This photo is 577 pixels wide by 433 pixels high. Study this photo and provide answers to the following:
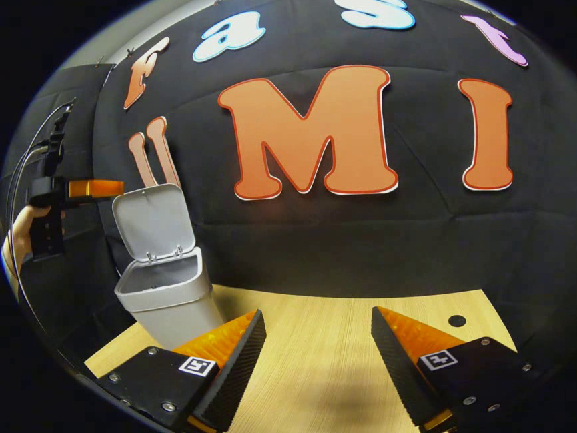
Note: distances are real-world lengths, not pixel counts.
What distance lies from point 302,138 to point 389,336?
46.1 centimetres

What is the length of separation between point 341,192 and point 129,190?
0.847m

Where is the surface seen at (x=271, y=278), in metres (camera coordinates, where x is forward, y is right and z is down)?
(0.690, -0.061, 0.234)

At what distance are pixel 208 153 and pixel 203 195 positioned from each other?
144 millimetres

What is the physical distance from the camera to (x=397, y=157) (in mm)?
430

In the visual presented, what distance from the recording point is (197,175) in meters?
0.592

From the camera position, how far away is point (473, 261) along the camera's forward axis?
1.543 ft

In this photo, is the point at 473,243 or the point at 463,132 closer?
the point at 463,132

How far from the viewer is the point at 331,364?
1.331 ft

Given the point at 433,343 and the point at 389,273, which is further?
the point at 389,273

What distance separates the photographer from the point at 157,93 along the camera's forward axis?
20.74 inches

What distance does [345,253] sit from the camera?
0.573 meters

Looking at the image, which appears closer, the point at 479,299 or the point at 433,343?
the point at 433,343

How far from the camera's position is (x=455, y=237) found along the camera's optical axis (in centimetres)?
46.1

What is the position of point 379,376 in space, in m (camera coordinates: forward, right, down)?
(0.335, 0.201, 0.431)

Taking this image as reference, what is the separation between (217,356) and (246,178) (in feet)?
1.655

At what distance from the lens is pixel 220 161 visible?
55.1 cm
